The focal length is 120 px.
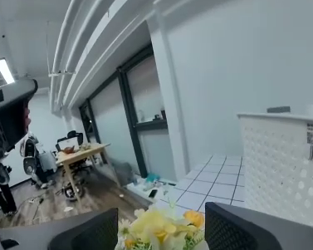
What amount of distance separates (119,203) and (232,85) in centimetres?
174.1

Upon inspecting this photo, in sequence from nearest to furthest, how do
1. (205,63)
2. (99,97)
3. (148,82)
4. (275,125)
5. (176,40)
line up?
(275,125) < (205,63) < (176,40) < (148,82) < (99,97)

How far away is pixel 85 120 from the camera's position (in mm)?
3428

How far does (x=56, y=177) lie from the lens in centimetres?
278.6

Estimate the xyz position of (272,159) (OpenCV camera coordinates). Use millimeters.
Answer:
(165, 41, 133)

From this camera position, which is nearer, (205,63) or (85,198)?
(205,63)

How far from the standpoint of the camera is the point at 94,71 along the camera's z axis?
5.678 feet

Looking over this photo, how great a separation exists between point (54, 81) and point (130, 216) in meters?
2.47

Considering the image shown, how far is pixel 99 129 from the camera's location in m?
2.92

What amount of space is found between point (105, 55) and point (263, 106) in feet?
5.44

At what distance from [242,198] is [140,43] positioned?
152.7cm

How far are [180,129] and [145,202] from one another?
1.07 meters

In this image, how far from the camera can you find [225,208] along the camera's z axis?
0.06 m

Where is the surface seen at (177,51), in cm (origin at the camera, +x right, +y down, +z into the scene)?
(14.1, -52.2, 84.7)

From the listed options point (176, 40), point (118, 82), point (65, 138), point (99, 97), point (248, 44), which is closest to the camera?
point (248, 44)

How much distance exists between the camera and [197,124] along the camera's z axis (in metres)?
0.85

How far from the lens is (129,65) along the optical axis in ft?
5.24

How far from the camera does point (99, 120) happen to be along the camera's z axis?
9.044 ft

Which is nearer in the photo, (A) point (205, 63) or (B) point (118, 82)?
(A) point (205, 63)

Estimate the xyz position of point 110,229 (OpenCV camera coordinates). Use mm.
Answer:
(-33, 71, 66)

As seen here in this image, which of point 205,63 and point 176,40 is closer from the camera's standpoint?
point 205,63

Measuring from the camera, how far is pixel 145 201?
138.1cm

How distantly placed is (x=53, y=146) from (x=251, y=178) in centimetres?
492.3
